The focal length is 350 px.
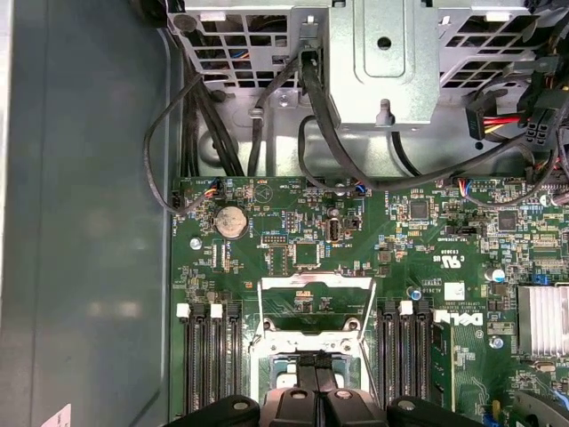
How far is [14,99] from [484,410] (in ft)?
0.941

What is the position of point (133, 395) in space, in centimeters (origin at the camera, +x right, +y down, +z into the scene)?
(-7.7, 9.1, 18.0)

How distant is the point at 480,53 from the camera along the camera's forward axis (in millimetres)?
195

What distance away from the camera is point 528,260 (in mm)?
228

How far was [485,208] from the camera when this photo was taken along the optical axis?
23.0cm

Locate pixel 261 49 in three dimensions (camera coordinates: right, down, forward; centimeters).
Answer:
(-1.2, -9.3, 19.3)

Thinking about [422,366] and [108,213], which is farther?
[422,366]

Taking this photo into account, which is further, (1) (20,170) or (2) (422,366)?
(2) (422,366)

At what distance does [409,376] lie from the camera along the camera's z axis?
22.2cm

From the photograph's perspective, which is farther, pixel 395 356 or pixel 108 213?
pixel 395 356

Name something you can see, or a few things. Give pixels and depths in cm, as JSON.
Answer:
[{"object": "raised cover", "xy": [318, 280], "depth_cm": 21.6}, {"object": "drive cage", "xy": [382, 52], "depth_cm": 15.2}]

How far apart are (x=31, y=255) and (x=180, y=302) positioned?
0.130m

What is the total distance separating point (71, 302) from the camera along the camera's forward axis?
12.8cm

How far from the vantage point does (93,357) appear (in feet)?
0.469

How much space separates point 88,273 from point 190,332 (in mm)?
99

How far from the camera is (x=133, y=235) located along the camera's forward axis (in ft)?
0.598

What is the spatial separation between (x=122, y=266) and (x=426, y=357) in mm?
187

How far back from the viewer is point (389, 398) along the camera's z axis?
0.222 m
